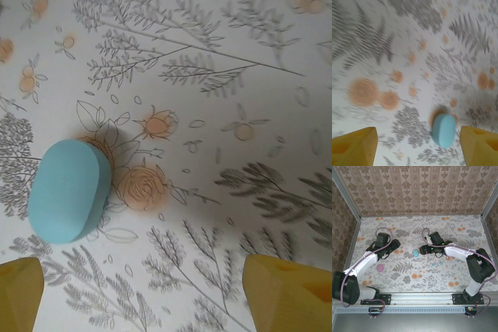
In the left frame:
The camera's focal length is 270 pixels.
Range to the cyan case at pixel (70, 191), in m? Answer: 0.147 meters
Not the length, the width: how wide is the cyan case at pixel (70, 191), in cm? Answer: 4.3 centimeters
